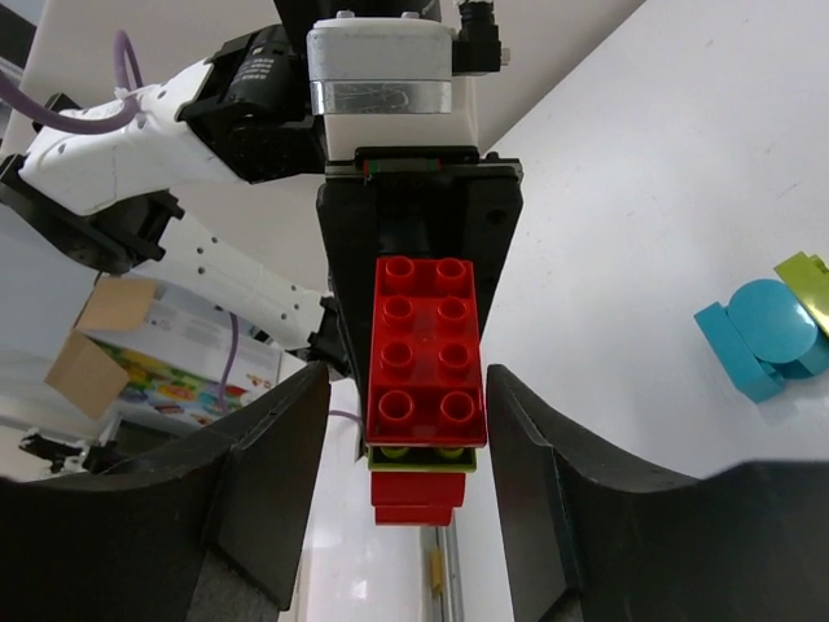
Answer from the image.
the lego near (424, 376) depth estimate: 0.13 meters
